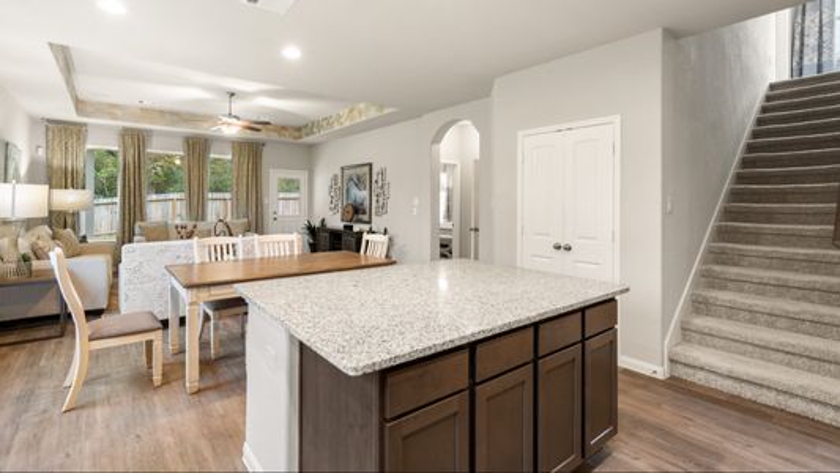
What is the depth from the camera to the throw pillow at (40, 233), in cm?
487.9
